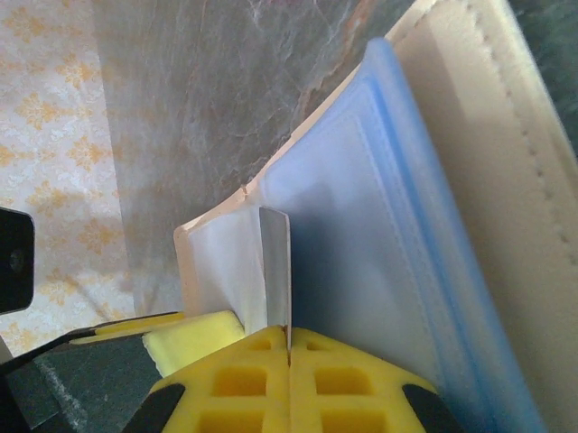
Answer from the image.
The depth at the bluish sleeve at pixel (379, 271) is eight centimetres.
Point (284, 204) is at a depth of eleven centimetres.
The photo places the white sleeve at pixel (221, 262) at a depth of sixteen centimetres.
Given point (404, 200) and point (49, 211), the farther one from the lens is point (49, 211).
